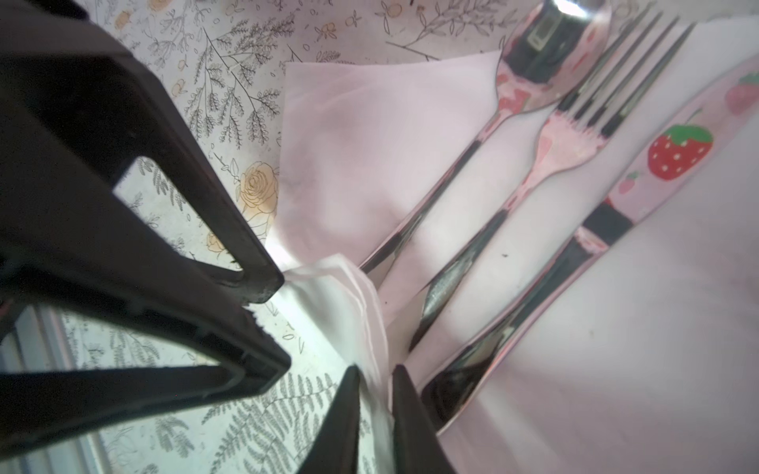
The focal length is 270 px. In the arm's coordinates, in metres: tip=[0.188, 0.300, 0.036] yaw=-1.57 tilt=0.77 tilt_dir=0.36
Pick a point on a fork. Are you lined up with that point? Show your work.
Fork: pixel (570, 140)
Spot straight below the gripper: (372, 383)
Error right in the picture: about 0.079 m
Error up in the picture: about 0.086 m
Picture right, in the arm's axes = (cos(yaw), sin(yaw)) = (cos(-1.57), sin(-1.57)) = (0.001, -1.000)
Picture up, in the arm's axes = (-sin(yaw), cos(yaw)) = (1.000, 0.001)
Move = error right * picture right + error up * picture up = 0.079 * (0.001, -1.000) + 0.086 * (1.000, 0.001) = (0.086, -0.079) m
Target = tip + move = (0.188, 0.300) + (0.086, -0.079) = (0.274, 0.221) m
Distance to move = sqrt(0.086^2 + (-0.079)^2) = 0.117 m
Lined up (within 0.02 m)? 0.117 >= 0.02, so no
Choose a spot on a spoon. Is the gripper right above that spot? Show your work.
Spoon: pixel (552, 50)
Spot straight below the gripper: (372, 383)
Error right in the picture: about 0.073 m
Error up in the picture: about 0.114 m
Picture right, in the arm's axes = (cos(yaw), sin(yaw)) = (cos(-1.57), sin(-1.57)) = (0.001, -1.000)
Picture up, in the arm's axes = (-sin(yaw), cos(yaw)) = (1.000, 0.001)
Move = error right * picture right + error up * picture up = 0.073 * (0.001, -1.000) + 0.114 * (1.000, 0.001) = (0.114, -0.073) m
Target = tip + move = (0.188, 0.300) + (0.114, -0.073) = (0.302, 0.227) m
Distance to move = sqrt(0.114^2 + (-0.073)^2) = 0.135 m
Lined up (within 0.02 m)? 0.135 >= 0.02, so no
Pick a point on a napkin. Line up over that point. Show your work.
Napkin: pixel (625, 386)
Spot straight below the gripper: (372, 383)
Error right in the picture: about 0.083 m
Error up in the picture: about 0.000 m
Picture right, in the arm's axes = (cos(yaw), sin(yaw)) = (cos(-1.57), sin(-1.57)) = (0.001, -1.000)
Picture up, in the arm's axes = (-sin(yaw), cos(yaw)) = (1.000, 0.001)
Move = error right * picture right + error up * picture up = 0.083 * (0.001, -1.000) + 0.000 * (1.000, 0.001) = (0.000, -0.083) m
Target = tip + move = (0.188, 0.300) + (0.000, -0.083) = (0.188, 0.217) m
Distance to move = sqrt(0.000^2 + (-0.083)^2) = 0.083 m
Lined up already (within 0.02 m)? 0.083 >= 0.02, so no
